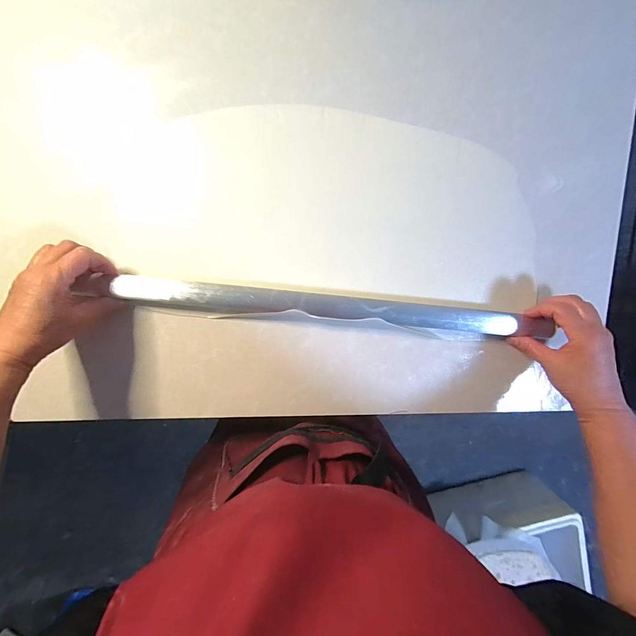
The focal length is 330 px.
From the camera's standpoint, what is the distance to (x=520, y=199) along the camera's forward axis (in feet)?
1.386

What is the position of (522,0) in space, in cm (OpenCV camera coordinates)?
(24.7, -38.4, 39.3)

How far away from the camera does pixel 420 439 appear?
149.4 centimetres

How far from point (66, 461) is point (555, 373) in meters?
1.820

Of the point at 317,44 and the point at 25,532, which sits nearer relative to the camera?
the point at 317,44

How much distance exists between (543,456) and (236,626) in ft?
5.691

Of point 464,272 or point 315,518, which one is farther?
point 464,272

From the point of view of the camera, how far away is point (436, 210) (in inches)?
16.56

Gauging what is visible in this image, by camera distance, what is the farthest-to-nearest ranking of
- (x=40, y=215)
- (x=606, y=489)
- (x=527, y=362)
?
(x=527, y=362), (x=40, y=215), (x=606, y=489)

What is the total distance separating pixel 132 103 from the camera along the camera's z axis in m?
0.369

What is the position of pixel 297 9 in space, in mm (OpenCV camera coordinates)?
(-23, -355, 375)

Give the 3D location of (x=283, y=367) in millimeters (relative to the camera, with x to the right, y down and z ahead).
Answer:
(-46, 67, 437)

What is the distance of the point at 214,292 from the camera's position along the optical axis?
15.23 inches

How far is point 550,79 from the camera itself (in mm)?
398

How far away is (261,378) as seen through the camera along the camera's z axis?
441mm

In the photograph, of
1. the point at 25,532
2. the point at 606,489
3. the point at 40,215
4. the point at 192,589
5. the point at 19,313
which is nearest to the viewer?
the point at 192,589

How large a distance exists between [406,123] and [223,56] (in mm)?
226

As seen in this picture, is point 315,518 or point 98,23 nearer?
point 315,518

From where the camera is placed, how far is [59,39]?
36.0 cm

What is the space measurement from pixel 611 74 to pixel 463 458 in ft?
4.927

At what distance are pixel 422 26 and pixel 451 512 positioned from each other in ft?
5.128

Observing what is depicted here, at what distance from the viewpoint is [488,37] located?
0.392m

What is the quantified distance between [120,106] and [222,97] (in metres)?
0.114
